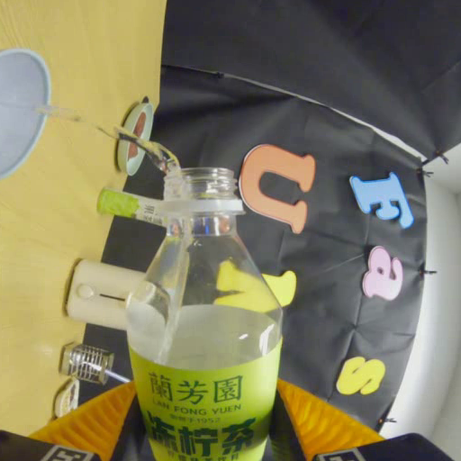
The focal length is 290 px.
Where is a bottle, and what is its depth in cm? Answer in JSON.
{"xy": [205, 316], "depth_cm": 9.5}
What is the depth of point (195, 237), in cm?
10.5
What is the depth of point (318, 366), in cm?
92.1
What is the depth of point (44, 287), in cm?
39.1
